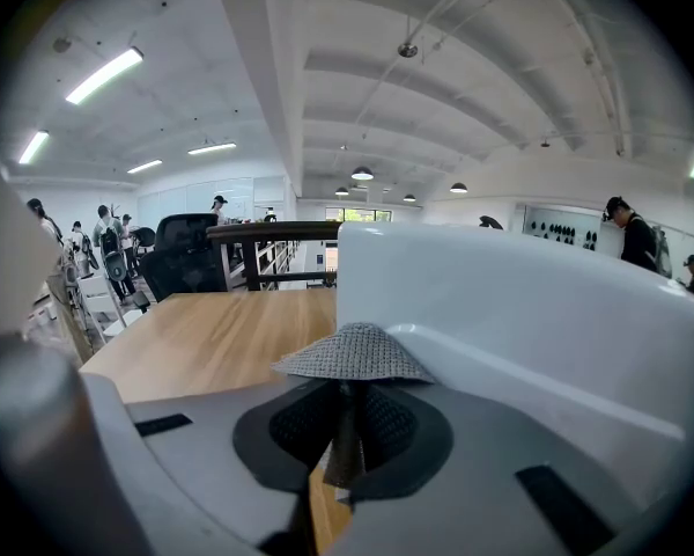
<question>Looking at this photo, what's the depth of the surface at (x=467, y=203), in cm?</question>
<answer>489.2</answer>
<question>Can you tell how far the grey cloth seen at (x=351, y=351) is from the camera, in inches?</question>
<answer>3.7</answer>
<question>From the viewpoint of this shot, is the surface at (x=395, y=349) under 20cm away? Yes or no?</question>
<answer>yes</answer>
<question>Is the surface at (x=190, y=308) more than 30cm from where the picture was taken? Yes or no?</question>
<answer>yes</answer>
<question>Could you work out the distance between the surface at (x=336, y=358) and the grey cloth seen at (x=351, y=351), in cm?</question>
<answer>0.9</answer>
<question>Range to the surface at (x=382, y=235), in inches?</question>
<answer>3.3</answer>
